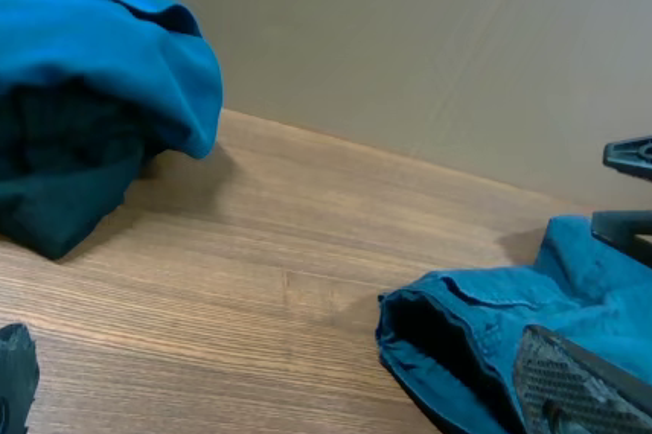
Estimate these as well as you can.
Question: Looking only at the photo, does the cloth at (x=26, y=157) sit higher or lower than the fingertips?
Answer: Higher.

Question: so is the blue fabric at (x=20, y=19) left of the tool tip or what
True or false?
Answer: True.

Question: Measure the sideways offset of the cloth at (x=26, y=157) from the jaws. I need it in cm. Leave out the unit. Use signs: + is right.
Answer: -17

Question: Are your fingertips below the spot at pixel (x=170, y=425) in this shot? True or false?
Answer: False.

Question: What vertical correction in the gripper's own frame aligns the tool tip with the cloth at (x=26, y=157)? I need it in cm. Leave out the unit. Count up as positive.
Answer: -6

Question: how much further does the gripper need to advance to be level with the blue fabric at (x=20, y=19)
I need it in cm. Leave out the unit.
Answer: 26

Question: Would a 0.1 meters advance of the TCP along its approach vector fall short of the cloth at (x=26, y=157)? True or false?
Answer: True.

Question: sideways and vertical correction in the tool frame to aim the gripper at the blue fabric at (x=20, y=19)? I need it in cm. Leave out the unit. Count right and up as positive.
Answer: [-17, 2]

